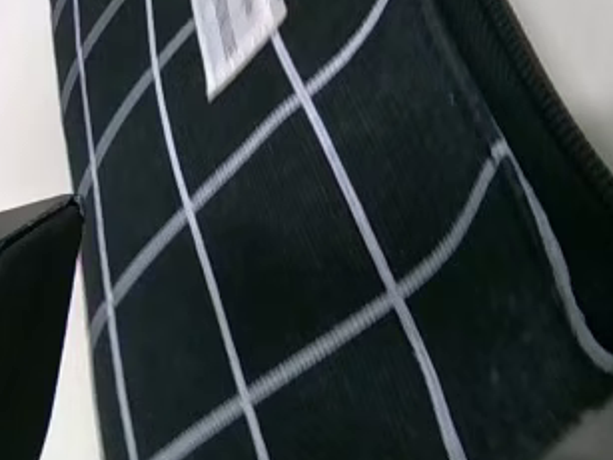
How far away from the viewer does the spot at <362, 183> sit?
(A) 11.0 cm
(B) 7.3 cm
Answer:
(A)
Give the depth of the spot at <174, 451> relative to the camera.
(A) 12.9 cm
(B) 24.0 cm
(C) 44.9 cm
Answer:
(A)
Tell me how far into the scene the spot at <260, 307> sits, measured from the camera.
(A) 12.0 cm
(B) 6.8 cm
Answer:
(A)
